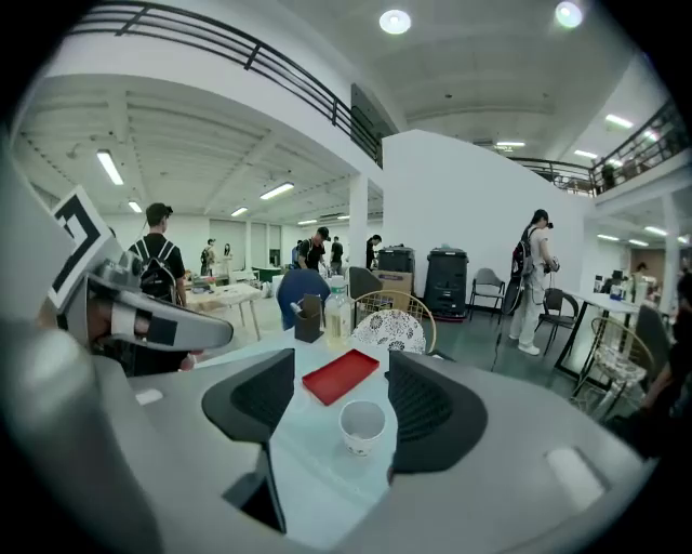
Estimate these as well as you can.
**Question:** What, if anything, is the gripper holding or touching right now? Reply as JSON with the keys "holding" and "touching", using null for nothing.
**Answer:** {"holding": null, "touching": null}

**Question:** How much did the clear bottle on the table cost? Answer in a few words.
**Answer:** Can't tell from the photo.

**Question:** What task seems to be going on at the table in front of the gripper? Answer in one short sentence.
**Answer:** The open gripper seems to be lining up to pick up the small white cup, perhaps to move it.

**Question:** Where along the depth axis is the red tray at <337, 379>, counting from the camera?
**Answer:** 0.37 meters

